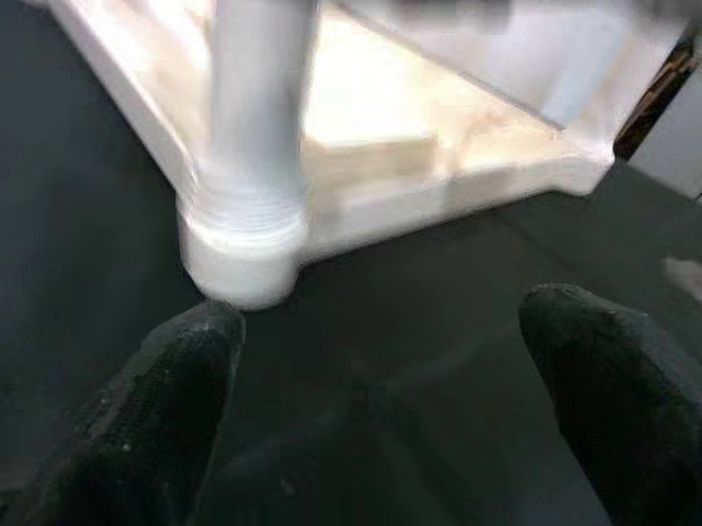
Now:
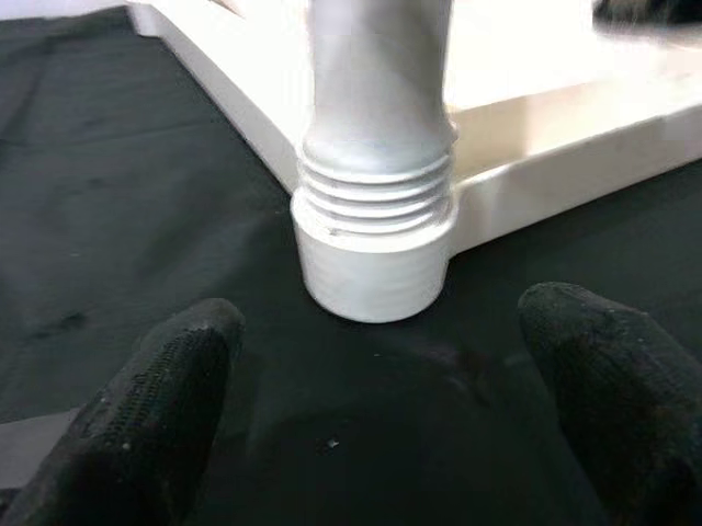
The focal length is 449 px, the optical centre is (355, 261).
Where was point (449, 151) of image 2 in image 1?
moved
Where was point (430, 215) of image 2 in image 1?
moved
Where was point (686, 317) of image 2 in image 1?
[477, 338]
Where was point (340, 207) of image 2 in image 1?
moved
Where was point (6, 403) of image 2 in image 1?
out of view
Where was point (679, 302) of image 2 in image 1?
[473, 327]
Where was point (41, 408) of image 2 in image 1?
out of view
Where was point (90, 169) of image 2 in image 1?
out of view
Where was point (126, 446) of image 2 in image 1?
on the gripper
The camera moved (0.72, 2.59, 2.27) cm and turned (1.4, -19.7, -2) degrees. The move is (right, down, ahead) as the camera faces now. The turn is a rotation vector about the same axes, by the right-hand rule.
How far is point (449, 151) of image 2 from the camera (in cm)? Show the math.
Same point in image 1: it moved, so can't triangulate
Depth ≈ 12.6 cm
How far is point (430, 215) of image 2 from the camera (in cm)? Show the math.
Same point in image 1: it moved, so can't triangulate
Depth ≈ 13.0 cm
